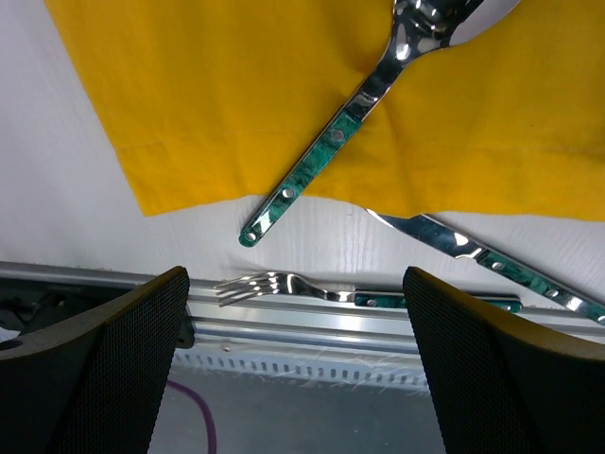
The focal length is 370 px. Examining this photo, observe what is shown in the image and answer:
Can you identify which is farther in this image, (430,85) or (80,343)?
(430,85)

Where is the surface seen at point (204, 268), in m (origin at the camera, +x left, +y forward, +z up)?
(0.074, 0.277, -0.029)

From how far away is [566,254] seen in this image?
0.735 feet

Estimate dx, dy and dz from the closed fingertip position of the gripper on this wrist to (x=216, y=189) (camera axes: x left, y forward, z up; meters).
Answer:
(0.046, 0.064, 0.041)

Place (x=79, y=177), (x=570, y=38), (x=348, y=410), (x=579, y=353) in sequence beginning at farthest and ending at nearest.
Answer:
(x=348, y=410), (x=79, y=177), (x=570, y=38), (x=579, y=353)

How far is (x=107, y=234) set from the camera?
0.27 m

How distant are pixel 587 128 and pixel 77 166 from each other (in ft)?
0.91

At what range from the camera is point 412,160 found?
0.19 m

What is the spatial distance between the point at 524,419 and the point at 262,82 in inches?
6.25

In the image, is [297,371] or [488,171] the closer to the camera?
[488,171]

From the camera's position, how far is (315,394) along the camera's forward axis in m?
0.39

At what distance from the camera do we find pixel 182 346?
0.34 meters

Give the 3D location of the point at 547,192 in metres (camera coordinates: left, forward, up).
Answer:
(-0.129, 0.193, 0.019)

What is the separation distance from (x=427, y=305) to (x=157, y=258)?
8.47 inches

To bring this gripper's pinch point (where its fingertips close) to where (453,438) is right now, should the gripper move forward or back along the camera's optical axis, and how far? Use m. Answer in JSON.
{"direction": "back", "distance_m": 0.046}

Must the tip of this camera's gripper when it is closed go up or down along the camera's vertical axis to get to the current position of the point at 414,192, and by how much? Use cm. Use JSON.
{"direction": "up", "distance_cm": 3.8}

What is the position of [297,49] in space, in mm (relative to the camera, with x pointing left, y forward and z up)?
(3, 161, 78)

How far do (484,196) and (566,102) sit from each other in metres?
0.06

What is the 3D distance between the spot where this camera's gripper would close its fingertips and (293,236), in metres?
0.10

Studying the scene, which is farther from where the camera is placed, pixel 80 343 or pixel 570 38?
pixel 570 38

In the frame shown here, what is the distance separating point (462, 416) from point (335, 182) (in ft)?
0.43

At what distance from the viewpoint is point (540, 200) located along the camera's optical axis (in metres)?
0.20

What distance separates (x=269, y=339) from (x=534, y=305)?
20.8 cm

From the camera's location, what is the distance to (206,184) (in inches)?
8.28

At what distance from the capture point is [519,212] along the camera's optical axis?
204 mm

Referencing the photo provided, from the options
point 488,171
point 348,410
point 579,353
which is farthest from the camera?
point 348,410

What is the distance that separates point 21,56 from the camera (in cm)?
18.4
